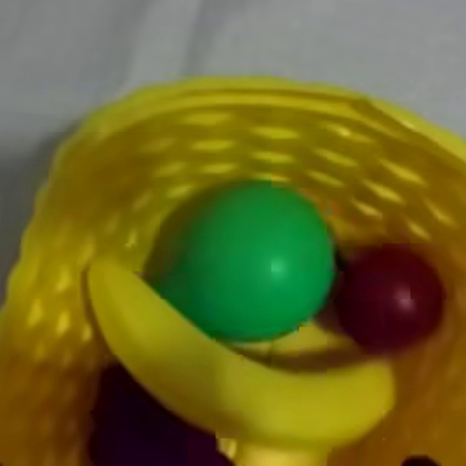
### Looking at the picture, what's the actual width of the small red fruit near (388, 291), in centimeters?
Just about 5.0 cm.

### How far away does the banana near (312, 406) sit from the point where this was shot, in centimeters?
It's roughly 28.5 cm from the lens.

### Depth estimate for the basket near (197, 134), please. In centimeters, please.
Its depth is about 25.4 cm.

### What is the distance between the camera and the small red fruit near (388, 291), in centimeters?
I'd say 28.1 cm.

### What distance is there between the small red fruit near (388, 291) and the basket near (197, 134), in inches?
They're about 4.1 in apart.

